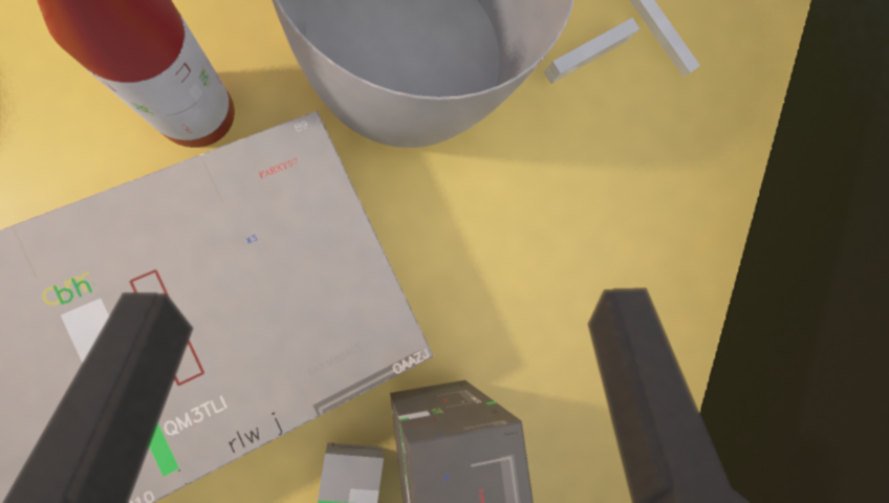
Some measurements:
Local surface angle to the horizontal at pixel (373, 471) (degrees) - 0 degrees
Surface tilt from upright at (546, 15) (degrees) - 4 degrees
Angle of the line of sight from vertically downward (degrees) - 12 degrees
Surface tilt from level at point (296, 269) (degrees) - 0 degrees
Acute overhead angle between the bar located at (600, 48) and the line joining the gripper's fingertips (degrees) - 32 degrees
